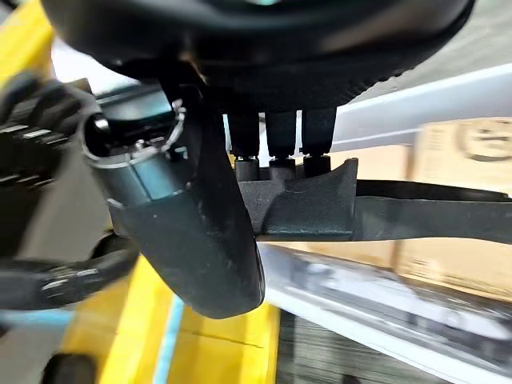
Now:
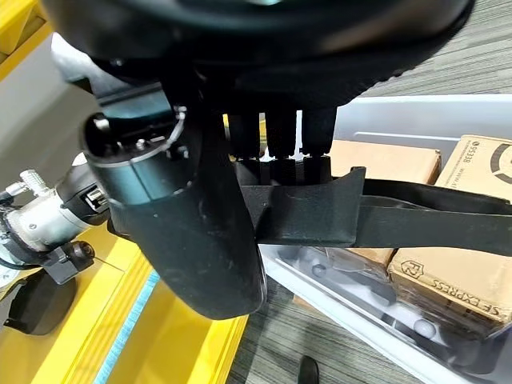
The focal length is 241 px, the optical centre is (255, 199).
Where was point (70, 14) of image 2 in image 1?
on the gripper
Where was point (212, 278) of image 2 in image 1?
on the gripper
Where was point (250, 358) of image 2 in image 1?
out of view
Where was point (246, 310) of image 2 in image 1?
on the gripper
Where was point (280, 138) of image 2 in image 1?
on the gripper
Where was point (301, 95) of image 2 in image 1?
on the gripper
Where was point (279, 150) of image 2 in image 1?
on the gripper
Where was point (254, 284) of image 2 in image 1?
on the gripper
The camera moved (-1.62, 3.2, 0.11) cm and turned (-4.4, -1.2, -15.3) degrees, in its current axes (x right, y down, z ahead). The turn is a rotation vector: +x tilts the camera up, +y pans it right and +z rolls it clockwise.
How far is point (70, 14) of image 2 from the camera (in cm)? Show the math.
Match in image 1: it moves with the camera, so can't triangulate
Depth ~ 5.4 cm
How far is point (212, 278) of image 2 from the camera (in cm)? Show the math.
Match in image 1: it moves with the camera, so can't triangulate
Depth ~ 8.6 cm
